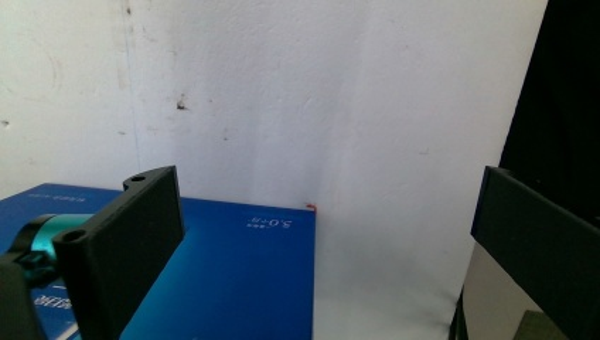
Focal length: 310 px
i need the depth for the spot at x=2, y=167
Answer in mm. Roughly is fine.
273 millimetres
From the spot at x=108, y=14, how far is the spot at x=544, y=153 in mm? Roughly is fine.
378 millimetres
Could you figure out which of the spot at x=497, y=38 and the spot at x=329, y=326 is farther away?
the spot at x=329, y=326
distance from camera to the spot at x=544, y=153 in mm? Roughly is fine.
273 millimetres
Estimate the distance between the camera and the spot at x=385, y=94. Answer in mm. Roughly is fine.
233 millimetres
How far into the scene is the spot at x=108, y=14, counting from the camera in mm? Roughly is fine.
226 millimetres
